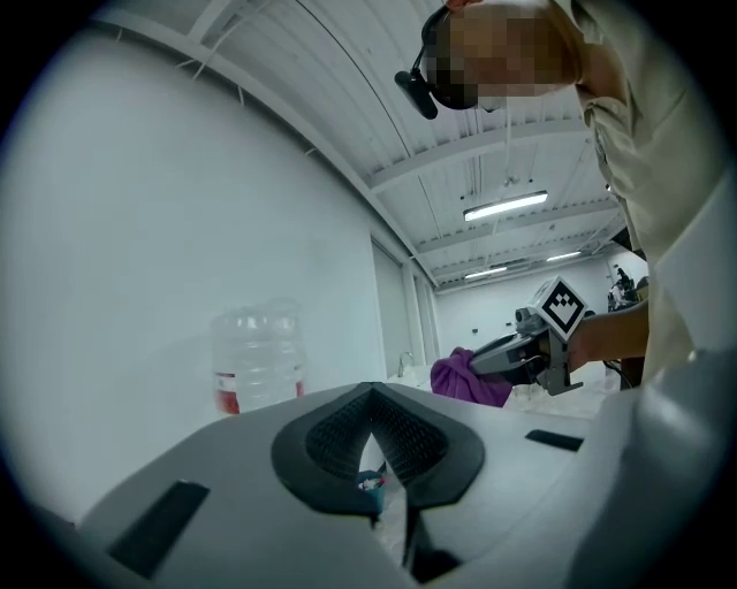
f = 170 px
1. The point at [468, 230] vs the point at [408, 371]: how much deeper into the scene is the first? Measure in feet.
3.3 feet
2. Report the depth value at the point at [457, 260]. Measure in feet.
13.7 feet
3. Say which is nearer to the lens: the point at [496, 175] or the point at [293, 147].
the point at [293, 147]
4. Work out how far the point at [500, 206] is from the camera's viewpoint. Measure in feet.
6.0 feet
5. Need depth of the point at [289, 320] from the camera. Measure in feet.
1.8 feet
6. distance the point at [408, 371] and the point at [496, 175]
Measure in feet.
9.4 feet
